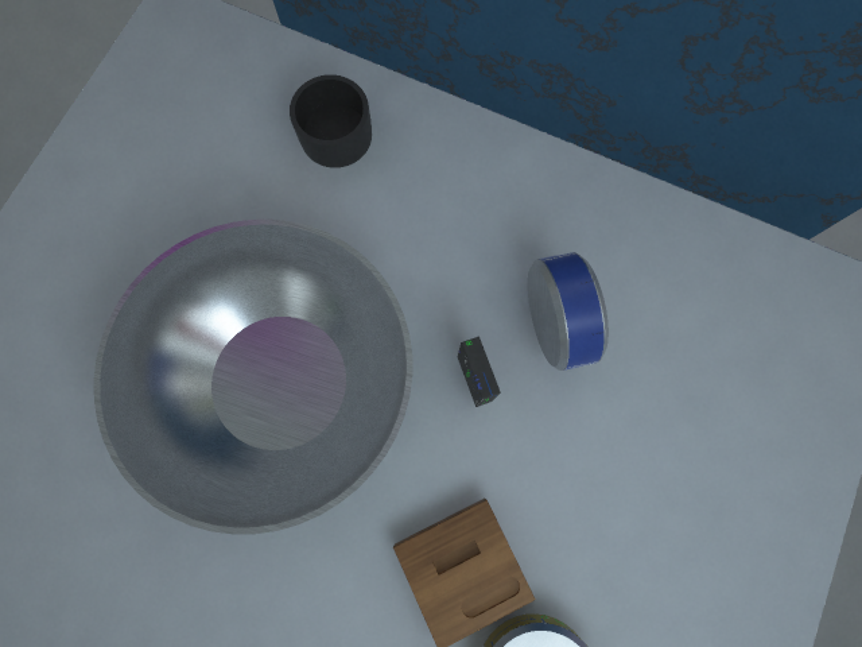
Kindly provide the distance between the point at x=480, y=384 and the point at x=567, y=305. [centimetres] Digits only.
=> 8.1
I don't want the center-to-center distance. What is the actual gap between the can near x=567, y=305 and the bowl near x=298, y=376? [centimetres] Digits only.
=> 10.1
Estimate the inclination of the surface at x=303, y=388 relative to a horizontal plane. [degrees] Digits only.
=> 0
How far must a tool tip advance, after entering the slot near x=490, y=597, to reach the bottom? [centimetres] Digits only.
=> 0.5
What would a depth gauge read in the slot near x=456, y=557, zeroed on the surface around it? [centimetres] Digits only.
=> 0.8
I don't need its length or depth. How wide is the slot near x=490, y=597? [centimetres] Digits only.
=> 1.4
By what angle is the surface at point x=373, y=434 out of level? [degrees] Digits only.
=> 53
